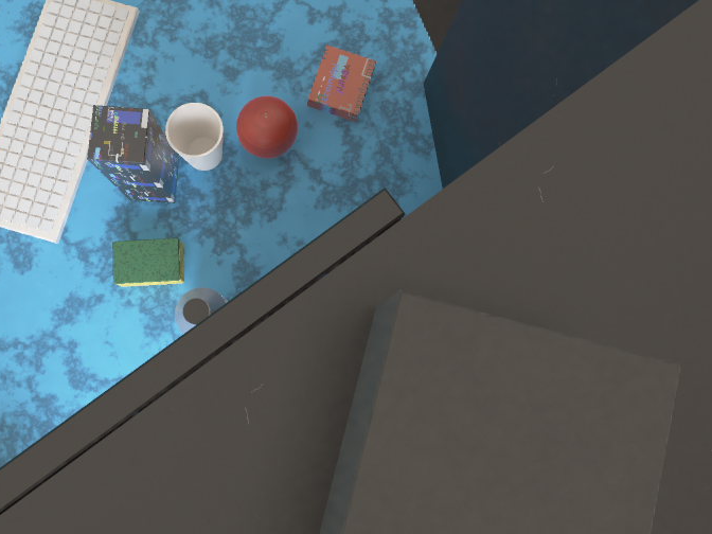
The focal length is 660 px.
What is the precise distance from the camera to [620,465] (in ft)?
0.672

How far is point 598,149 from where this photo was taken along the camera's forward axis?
0.937 ft

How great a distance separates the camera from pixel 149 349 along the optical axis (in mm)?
875

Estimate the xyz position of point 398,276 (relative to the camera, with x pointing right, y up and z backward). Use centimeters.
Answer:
(1.7, -0.4, -27.0)

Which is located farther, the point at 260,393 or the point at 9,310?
the point at 9,310

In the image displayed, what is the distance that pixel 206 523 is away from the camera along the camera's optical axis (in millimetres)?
250

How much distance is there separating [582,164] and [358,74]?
68.9 centimetres

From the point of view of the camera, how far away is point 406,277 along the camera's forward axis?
27.0 centimetres

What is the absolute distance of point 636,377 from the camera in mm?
209

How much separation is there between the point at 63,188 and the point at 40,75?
167 mm

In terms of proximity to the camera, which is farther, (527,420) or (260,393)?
(260,393)

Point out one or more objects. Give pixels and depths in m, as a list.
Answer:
- cup [196,135]: 0.907 m
- box [134,153]: 0.716 m
- sponge [147,262]: 0.852 m

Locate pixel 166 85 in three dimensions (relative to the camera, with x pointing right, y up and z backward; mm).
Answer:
(-272, 262, -927)

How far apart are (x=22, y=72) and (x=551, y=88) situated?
72.9 centimetres

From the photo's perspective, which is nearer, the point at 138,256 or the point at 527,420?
the point at 527,420

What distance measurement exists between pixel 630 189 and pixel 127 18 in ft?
2.758

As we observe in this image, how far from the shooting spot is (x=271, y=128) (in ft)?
2.805

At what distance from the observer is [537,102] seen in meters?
0.584
